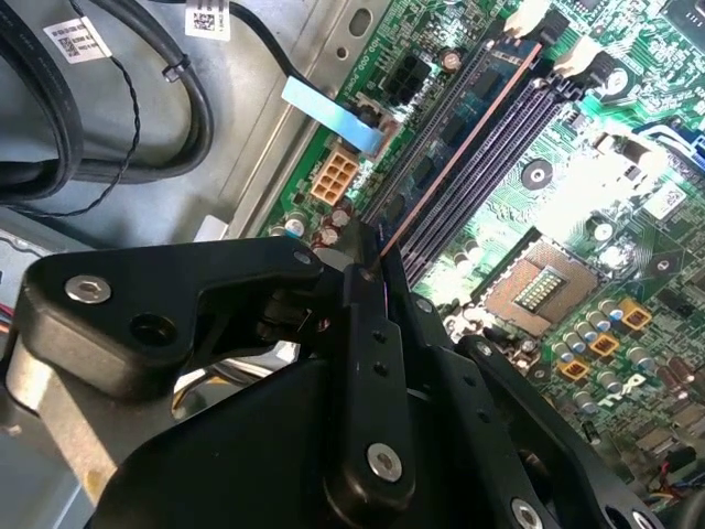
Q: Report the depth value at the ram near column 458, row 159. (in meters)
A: 0.158
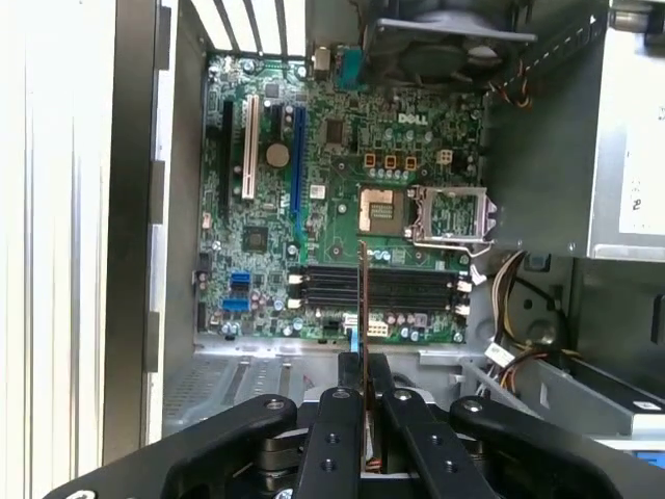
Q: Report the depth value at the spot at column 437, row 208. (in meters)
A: 0.373
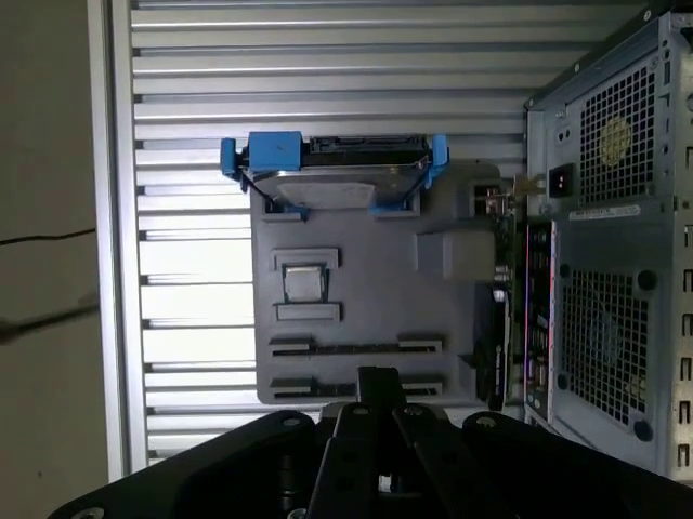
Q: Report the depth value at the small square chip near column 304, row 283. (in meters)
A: 0.361
